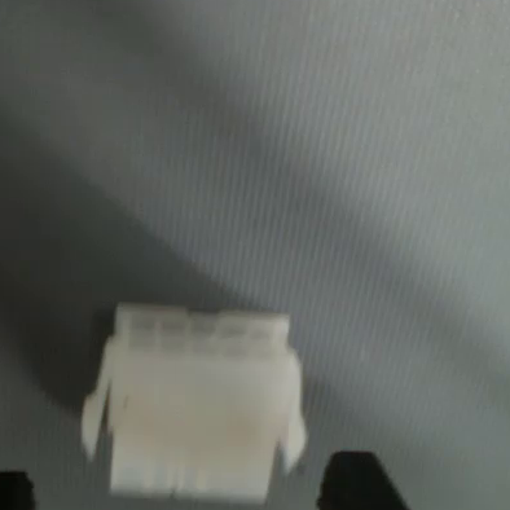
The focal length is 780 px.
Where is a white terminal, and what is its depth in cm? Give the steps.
Position in the image: (194, 408)
Endpoints: (190, 498), (202, 313)
Size in pixels = sqrt((202 - 190)**2 + (498 - 313)**2) = 185 px
True size ~ 2.7 cm
Distance from the camera = focal length * true size / size in pixels = 780 * 2.7 / 185 = 11.4 cm
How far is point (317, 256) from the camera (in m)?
0.108
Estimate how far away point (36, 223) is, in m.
0.105
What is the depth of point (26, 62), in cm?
9.5
